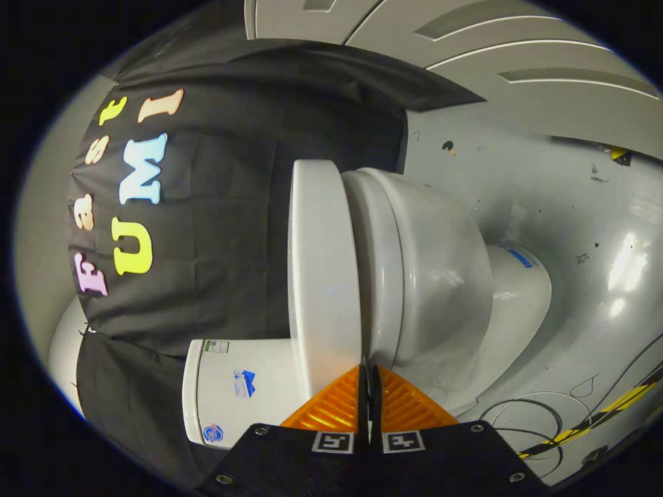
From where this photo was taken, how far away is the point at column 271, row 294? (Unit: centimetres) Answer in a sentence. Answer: Looking through the camera, the point at column 271, row 294 is about 116.3 centimetres away.
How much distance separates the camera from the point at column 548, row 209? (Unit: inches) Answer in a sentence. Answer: The point at column 548, row 209 is at a depth of 14.3 inches.
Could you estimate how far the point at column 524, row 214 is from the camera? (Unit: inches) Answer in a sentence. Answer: In camera coordinates, the point at column 524, row 214 has a depth of 16.7 inches.
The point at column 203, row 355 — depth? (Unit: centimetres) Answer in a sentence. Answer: Measured from the camera, the point at column 203, row 355 is 48.9 centimetres away.
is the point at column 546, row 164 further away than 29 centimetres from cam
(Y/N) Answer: Y
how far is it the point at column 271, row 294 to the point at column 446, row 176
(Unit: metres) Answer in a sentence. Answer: distance from the point at column 271, row 294 to the point at column 446, row 176 is roughly 0.967 metres
